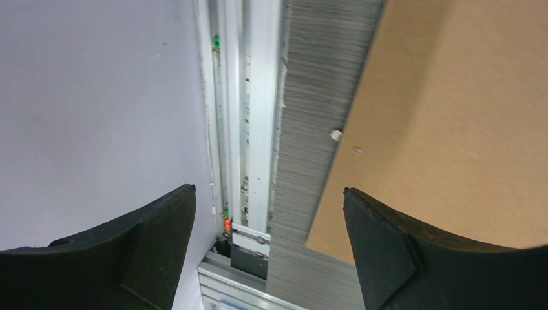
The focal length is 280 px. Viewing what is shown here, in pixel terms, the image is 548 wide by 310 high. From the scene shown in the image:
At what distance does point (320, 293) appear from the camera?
30.6cm

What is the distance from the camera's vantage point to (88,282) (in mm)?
63

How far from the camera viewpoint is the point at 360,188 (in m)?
0.205

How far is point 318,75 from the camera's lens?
0.169 m

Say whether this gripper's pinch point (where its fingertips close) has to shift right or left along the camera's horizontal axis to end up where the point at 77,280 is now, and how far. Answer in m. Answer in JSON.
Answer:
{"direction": "left", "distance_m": 0.040}

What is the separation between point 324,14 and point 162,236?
13.5 centimetres

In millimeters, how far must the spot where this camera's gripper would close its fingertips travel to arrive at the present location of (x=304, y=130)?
62

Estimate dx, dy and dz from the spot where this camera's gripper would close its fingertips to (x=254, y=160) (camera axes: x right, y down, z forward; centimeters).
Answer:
(-1.5, -1.5, 10.3)

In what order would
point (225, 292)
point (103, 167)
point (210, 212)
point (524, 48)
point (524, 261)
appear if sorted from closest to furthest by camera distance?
point (524, 261)
point (524, 48)
point (103, 167)
point (210, 212)
point (225, 292)

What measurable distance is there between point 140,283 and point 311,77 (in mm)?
139

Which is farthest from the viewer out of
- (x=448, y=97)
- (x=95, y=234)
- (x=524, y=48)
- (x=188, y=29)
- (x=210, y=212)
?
(x=210, y=212)

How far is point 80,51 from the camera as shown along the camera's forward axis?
0.466 ft

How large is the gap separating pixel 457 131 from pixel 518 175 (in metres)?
0.045

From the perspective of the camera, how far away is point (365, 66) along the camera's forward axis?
15.7 centimetres

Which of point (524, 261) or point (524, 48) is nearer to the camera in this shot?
point (524, 261)

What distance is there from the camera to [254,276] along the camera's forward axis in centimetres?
36.5

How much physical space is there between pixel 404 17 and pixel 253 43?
0.096 m

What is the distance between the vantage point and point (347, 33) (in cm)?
15.1

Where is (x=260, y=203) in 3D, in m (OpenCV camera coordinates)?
(-0.013, 0.047, 0.282)

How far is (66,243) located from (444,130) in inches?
7.13

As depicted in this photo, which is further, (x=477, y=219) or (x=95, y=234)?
(x=477, y=219)

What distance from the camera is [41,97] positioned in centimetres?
13.0

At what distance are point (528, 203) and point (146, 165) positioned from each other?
25.9 cm

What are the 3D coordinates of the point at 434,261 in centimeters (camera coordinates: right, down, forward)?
(3.8, 2.5, 6.5)

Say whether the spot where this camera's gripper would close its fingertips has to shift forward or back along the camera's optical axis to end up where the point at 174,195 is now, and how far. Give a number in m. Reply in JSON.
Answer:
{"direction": "back", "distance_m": 0.027}

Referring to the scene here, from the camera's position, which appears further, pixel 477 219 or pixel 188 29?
pixel 188 29

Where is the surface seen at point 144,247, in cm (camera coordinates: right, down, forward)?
(-4.2, 2.9, 9.0)
